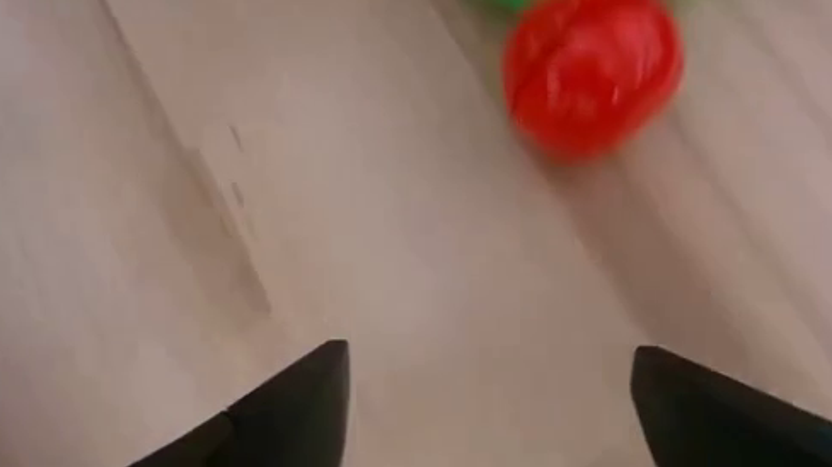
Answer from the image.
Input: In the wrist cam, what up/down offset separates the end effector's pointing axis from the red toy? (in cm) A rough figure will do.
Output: I'd say 6 cm up.
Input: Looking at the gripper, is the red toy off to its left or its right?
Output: That's right.
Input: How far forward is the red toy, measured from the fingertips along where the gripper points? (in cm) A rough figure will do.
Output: Close to 7 cm.
